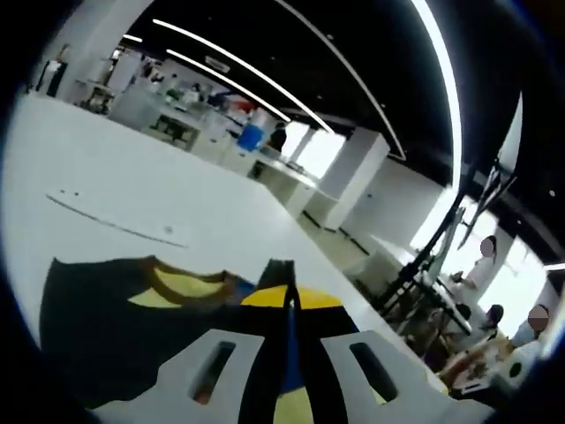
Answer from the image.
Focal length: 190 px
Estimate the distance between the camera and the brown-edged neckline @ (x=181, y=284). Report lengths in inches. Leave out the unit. 7.7
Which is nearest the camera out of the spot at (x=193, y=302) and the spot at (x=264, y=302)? spot at (x=264, y=302)
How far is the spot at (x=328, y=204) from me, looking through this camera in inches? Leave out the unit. 160.4
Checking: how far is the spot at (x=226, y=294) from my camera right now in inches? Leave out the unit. 9.1
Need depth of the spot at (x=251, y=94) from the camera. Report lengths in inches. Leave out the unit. 222.5
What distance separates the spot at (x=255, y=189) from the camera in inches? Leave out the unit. 32.8
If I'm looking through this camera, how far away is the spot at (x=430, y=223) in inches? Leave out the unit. 137.3
